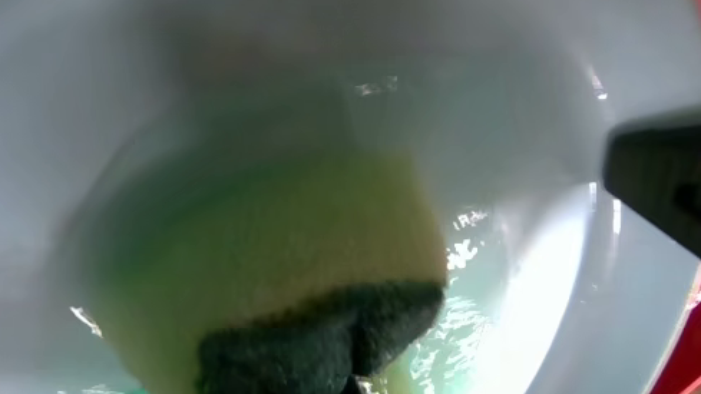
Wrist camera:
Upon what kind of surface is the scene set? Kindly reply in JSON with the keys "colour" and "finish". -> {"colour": "whitish grey", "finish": "glossy"}
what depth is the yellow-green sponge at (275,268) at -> 3.0 in
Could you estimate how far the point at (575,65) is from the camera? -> 4.1 in
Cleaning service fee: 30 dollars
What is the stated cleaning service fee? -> 30 dollars
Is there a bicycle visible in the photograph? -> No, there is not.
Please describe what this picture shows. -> The picture shows a blurry close-up of a yellow-green, sponge-like object with a dark, rough-textured part, held over a glossy, pale, rounded surface that appears wet.
